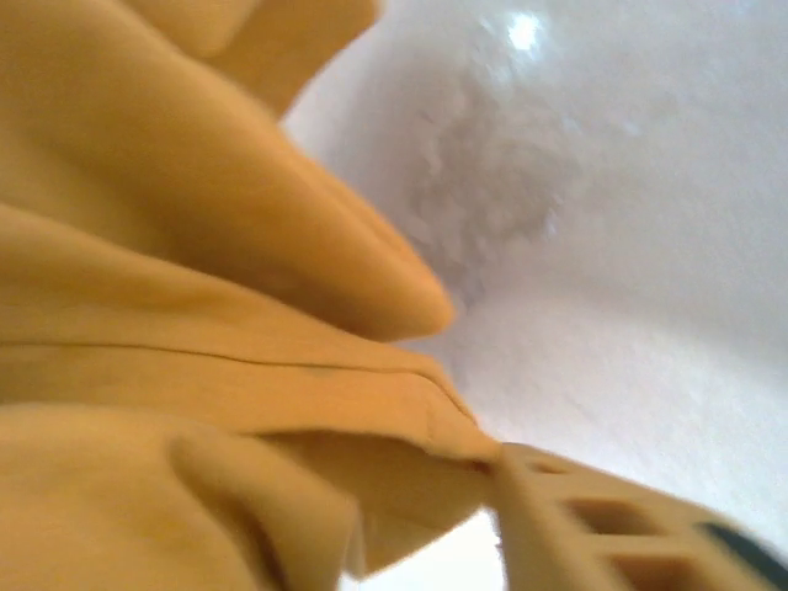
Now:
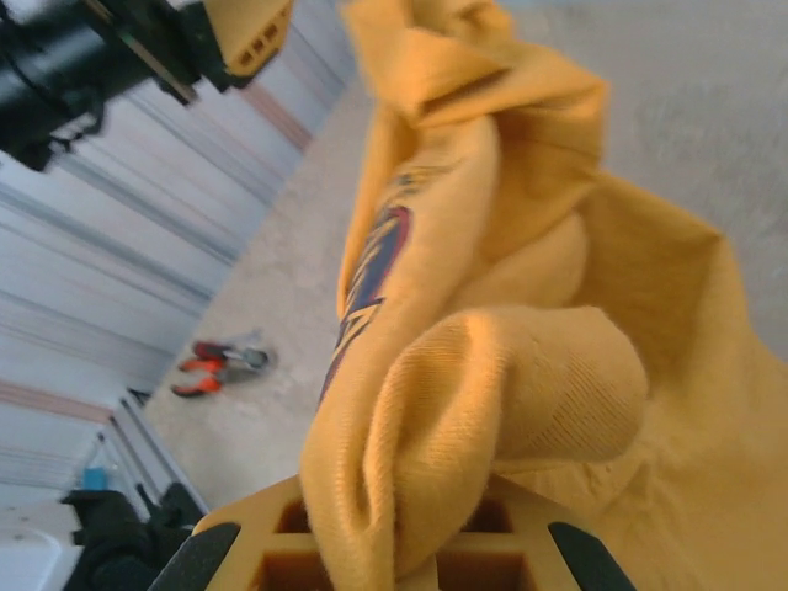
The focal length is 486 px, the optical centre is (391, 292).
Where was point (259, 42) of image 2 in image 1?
out of view
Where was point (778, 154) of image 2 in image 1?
out of view
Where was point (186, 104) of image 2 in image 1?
out of view
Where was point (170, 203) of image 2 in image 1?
out of view
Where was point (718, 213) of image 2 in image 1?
out of view
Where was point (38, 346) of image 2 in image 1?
out of view
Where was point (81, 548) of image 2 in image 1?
out of view
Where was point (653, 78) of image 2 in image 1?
out of view
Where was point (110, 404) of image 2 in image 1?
out of view
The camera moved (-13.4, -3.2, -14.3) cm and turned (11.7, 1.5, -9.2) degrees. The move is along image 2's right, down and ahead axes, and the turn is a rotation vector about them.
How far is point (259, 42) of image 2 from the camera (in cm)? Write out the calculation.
Match in image 1: out of view, so can't triangulate
Depth by eye ≈ 31.0 cm
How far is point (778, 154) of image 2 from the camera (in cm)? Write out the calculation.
Match in image 1: out of view, so can't triangulate
Depth by eye ≈ 36.5 cm
